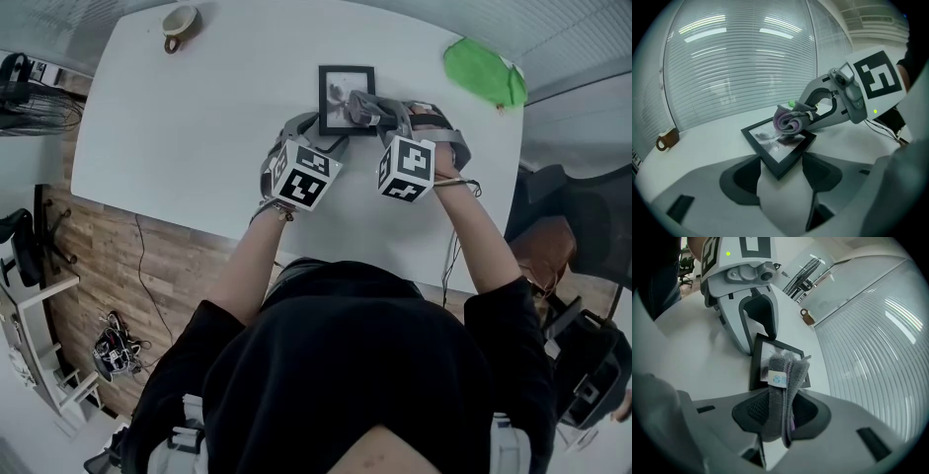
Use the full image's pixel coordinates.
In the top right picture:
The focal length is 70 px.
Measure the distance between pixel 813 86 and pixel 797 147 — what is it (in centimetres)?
12.4

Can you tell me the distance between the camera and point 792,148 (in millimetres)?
125

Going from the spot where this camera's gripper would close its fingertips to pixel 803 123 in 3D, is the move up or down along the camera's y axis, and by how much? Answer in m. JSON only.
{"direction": "up", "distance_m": 0.044}

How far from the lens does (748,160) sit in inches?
3.07

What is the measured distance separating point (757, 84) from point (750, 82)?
0.126 ft

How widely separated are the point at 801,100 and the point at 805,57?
0.543 meters

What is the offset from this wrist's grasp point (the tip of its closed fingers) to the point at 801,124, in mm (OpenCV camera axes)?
(29, -42, 5)

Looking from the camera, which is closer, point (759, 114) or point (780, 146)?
point (780, 146)

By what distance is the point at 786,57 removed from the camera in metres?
0.373

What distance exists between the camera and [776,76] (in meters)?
0.405

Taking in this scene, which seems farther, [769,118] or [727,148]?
[769,118]

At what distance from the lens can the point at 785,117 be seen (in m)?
0.133

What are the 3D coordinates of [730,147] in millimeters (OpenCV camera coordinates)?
(-120, 69, 139)

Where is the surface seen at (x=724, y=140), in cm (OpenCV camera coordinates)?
(-15.7, 6.2, 15.8)

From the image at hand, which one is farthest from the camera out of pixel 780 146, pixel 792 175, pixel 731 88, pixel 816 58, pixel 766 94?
pixel 816 58

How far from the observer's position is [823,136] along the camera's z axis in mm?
161

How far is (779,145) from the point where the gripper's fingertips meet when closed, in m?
0.025

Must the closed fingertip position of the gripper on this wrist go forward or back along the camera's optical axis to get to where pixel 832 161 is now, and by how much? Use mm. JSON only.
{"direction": "back", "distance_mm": 53}

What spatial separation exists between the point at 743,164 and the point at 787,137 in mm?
105

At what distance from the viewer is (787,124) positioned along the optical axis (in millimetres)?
130

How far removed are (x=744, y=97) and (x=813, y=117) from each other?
374 millimetres

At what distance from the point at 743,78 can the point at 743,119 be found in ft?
0.753

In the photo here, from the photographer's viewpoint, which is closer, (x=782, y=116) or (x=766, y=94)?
(x=782, y=116)

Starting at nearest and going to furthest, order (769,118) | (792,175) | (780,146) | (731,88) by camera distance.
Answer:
(792,175), (780,146), (769,118), (731,88)

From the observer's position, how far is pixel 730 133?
0.188m

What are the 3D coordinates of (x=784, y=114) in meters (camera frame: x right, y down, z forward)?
(0.008, -0.006, 0.133)

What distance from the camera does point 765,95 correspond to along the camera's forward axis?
1.379 ft
